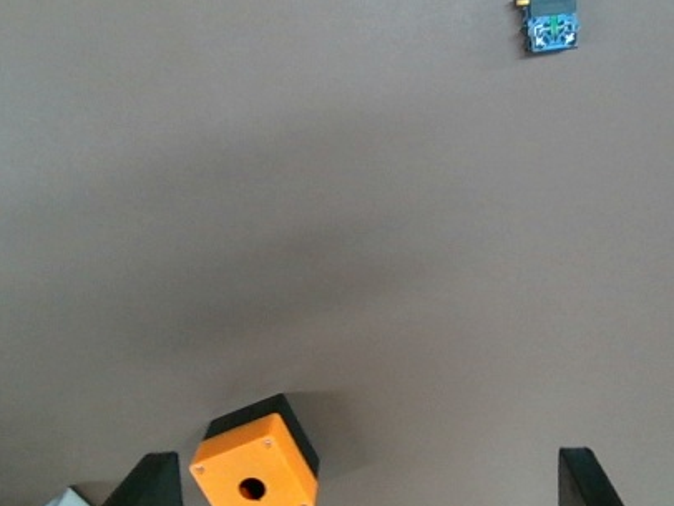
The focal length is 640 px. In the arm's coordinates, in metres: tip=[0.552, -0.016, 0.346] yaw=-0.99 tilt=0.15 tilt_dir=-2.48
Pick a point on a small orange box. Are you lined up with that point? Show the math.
Small orange box: at (254, 467)
Spot straight below the gripper: (387, 187)
Offset right in the image ≈ -0.107 m
Offset up in the image ≈ -0.205 m
Image right, in the arm's axes = (cos(yaw), sin(yaw)) = (cos(-0.99), sin(-0.99)) = (0.549, -0.836)
Image up, in the arm's axes = (-sin(yaw), cos(yaw)) = (0.836, 0.549)
Move = offset right × image right + offset up × image up = -0.107 × (0.549, -0.836) + (-0.205) × (0.836, 0.549) = (-0.230, -0.023) m
New position = tip + move = (0.552, -0.016) + (-0.230, -0.023) = (0.322, -0.039) m
Distance to move = √((-0.230)² + (-0.023)²) = 0.231 m
Lined up (within 0.02 m)? 0.231 ≥ 0.02, so no
